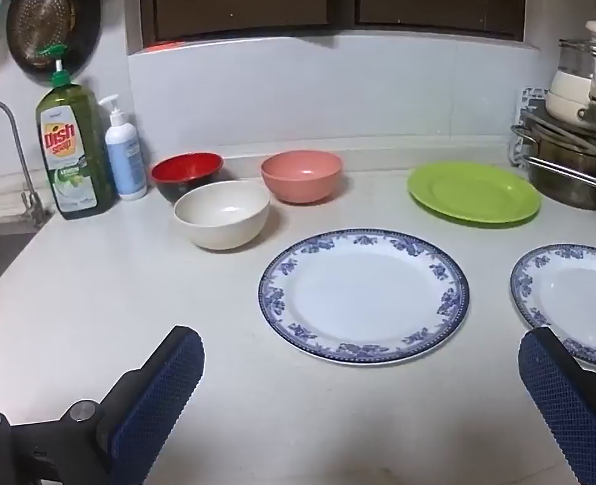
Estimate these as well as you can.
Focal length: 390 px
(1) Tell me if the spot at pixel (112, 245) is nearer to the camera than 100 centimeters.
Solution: yes
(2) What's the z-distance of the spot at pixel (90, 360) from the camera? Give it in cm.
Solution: Looks like 33.6 centimeters.
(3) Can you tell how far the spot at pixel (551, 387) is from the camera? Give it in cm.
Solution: Looks like 7.6 centimeters.
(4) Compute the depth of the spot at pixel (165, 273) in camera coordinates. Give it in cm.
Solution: 45.5 centimeters.
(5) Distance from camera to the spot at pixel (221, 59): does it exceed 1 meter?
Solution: no
